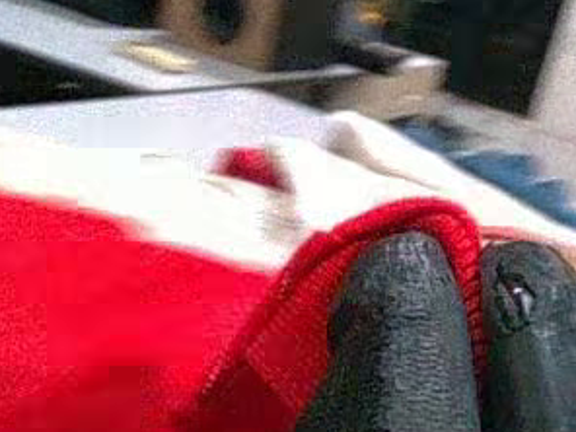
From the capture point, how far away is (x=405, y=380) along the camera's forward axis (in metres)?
0.063

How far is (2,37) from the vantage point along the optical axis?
1057mm

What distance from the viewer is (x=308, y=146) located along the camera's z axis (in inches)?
24.59

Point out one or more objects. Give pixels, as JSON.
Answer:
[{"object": "shirt", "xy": [351, 240]}]

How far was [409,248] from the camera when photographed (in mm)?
82

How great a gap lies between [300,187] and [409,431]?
0.502 meters

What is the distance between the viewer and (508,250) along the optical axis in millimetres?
80

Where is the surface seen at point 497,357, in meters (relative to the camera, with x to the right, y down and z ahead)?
(0.019, 0.013, 0.070)

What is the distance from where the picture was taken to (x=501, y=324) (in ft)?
0.236

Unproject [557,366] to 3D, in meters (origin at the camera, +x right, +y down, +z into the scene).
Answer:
(0.022, 0.013, 0.064)

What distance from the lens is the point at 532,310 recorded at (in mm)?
71

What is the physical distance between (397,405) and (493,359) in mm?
14

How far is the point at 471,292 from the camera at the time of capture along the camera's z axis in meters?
0.081
